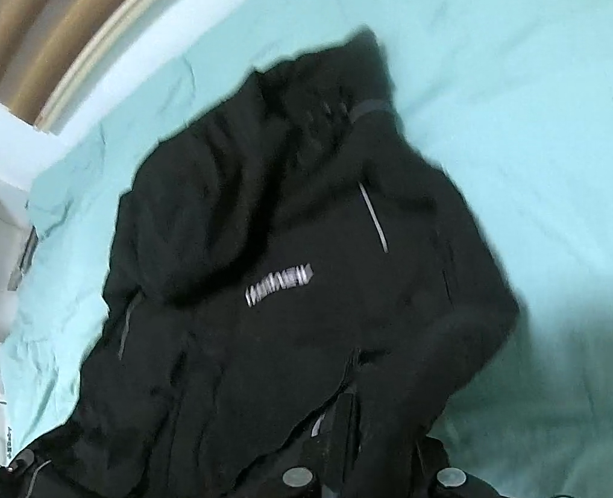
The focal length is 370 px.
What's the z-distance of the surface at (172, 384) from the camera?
That's 35.9 cm.
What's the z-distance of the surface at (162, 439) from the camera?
That's 33.3 cm.
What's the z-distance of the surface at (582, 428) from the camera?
That's 15.7 cm.
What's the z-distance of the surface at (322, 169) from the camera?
That's 37.5 cm.
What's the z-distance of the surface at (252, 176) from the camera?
That's 37.0 cm.
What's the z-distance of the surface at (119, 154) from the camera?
That's 84.8 cm.
